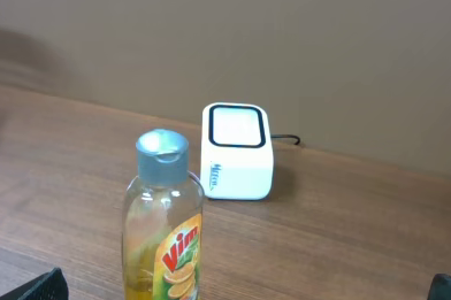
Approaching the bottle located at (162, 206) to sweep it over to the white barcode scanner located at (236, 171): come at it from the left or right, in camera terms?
left

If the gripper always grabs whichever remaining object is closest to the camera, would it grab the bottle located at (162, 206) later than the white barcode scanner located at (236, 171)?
no

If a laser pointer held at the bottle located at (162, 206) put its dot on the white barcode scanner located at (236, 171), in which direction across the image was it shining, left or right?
right

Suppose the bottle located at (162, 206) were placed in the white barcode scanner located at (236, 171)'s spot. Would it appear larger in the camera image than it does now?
no

